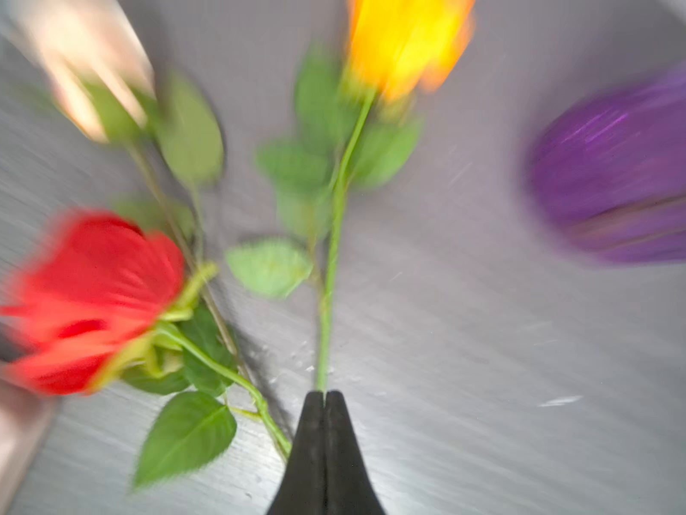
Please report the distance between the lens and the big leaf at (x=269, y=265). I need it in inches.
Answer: 6.9
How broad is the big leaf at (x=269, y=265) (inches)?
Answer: 1.8
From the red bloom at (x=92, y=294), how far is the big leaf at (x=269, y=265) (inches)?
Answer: 3.4
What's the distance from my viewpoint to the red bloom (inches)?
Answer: 4.5
